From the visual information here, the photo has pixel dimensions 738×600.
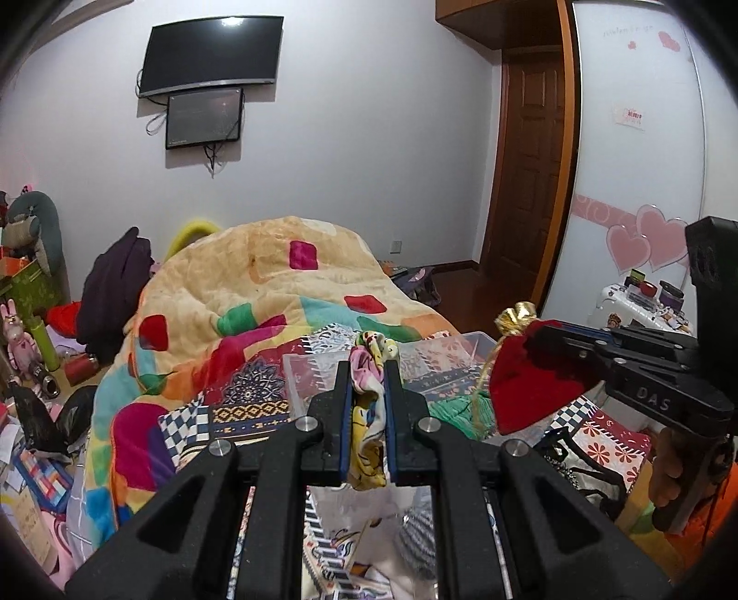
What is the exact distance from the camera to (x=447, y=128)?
172.2 cm

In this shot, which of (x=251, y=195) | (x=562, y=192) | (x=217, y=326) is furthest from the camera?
(x=251, y=195)

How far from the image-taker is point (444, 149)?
1.797 m

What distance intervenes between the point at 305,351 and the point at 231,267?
1.356 ft

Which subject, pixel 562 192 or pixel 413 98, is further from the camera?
pixel 413 98

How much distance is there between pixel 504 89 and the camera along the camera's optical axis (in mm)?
1617

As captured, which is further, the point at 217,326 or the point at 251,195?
the point at 251,195

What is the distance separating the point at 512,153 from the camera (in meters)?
1.780

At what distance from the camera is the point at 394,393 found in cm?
9.6

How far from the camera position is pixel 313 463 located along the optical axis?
65mm

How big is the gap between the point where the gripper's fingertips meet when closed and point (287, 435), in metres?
0.063

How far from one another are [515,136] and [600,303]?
5.564 feet

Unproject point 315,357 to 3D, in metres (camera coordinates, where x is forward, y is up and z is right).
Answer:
(0.284, -0.061, -0.056)

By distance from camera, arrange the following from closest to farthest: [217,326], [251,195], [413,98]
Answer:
[217,326] → [251,195] → [413,98]

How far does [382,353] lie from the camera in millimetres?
124

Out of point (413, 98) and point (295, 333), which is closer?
point (295, 333)

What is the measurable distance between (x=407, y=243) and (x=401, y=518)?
6.390 ft

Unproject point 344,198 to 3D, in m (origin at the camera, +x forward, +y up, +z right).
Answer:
(1.639, 0.604, -0.156)

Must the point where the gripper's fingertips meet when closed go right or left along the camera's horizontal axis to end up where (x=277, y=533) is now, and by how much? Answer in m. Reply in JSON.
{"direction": "left", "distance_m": 0.018}

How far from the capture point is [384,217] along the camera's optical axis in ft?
6.025

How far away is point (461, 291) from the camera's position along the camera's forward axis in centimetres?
203.5

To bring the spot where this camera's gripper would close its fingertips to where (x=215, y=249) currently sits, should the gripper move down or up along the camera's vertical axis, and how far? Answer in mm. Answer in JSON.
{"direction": "up", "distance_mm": 169}

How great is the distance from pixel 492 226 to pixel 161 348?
232.0 cm

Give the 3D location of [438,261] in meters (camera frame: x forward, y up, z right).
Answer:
(2.256, 0.299, 0.559)

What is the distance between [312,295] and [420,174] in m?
1.514

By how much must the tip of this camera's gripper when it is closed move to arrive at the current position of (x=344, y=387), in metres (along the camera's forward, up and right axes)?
(-0.032, 0.003, -0.009)

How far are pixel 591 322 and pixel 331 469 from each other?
926 mm
